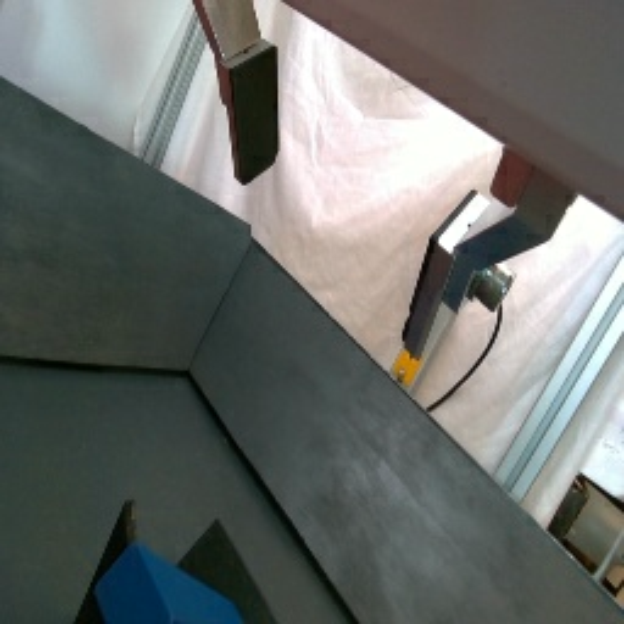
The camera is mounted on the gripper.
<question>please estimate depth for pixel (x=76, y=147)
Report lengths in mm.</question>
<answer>424 millimeters</answer>
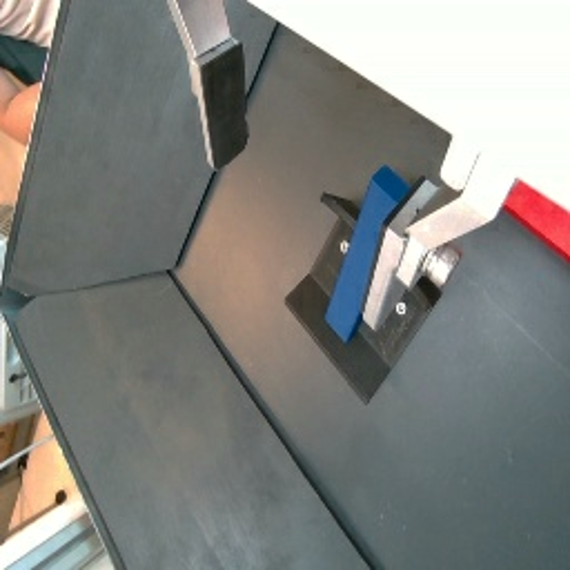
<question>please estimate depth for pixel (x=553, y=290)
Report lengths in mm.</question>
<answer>295 millimeters</answer>
